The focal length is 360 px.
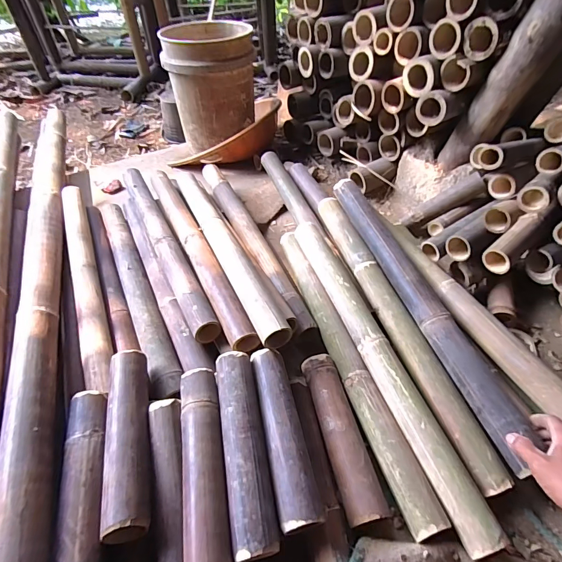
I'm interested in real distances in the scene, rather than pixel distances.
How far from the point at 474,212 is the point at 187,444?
77.4cm

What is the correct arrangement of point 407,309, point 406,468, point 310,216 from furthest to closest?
point 310,216, point 407,309, point 406,468

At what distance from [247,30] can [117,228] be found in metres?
0.755

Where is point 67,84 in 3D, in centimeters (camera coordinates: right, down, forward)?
(-133.0, -122.9, 223.2)

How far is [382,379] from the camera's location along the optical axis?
61.0 centimetres

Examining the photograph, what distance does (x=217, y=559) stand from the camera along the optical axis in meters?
0.410

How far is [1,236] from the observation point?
0.833 metres

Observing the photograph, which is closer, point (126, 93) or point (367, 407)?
point (367, 407)

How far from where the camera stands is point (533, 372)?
0.565m

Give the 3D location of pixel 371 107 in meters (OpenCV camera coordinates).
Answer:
(0.243, -0.467, 0.964)

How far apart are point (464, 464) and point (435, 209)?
1.961 ft

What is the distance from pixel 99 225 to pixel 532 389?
1018 mm

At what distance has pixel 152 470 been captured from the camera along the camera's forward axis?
50.2cm

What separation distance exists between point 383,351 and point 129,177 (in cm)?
83.6

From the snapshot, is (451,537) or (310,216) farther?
(310,216)

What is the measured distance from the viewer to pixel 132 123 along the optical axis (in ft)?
6.418

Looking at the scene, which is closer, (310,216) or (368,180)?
(310,216)

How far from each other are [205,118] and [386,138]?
0.573 m

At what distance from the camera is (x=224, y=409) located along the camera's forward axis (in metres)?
0.539

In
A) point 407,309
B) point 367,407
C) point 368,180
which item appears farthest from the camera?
point 368,180

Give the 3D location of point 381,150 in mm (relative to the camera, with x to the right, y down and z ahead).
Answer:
(298, -388, 1062)

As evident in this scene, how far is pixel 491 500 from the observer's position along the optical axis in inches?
20.18

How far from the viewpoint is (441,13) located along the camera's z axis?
80.2 centimetres
